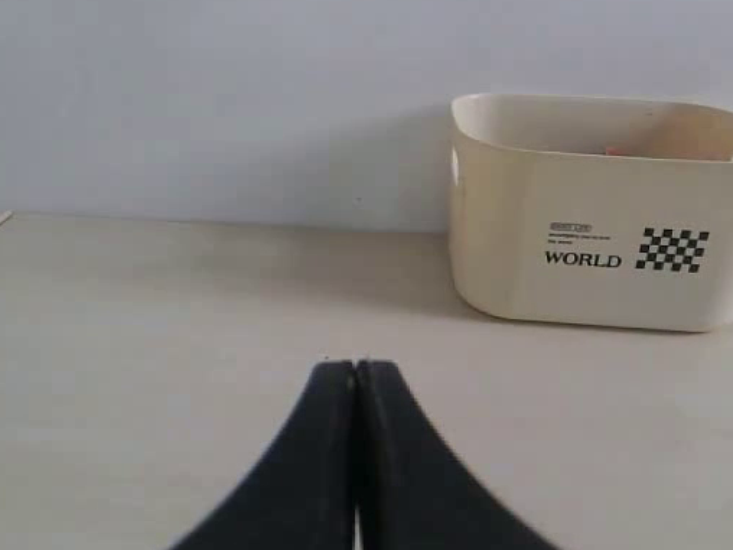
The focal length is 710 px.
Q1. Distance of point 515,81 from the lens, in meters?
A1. approximately 0.636 m

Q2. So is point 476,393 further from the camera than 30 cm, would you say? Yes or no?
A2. yes

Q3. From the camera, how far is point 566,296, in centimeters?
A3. approximately 55.9 cm

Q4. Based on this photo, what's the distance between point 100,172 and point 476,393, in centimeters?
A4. approximately 42.6 cm

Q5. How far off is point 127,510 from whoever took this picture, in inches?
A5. approximately 15.1 in

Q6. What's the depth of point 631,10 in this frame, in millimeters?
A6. approximately 603 mm

